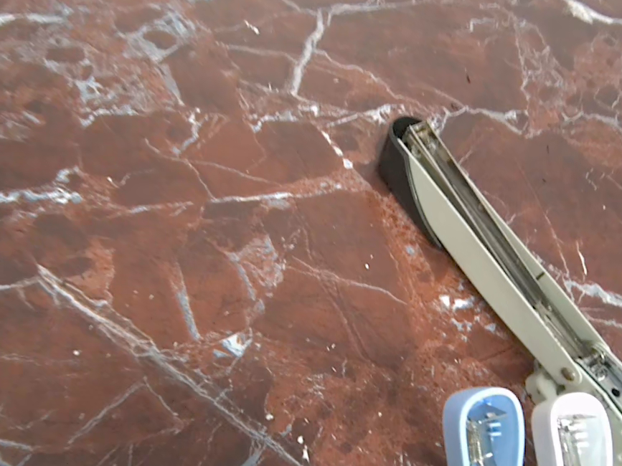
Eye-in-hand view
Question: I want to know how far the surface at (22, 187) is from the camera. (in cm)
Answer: 22.4

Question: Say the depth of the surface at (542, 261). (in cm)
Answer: 27.5

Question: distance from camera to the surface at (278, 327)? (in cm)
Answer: 21.6

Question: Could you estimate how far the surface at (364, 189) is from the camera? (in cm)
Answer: 27.2

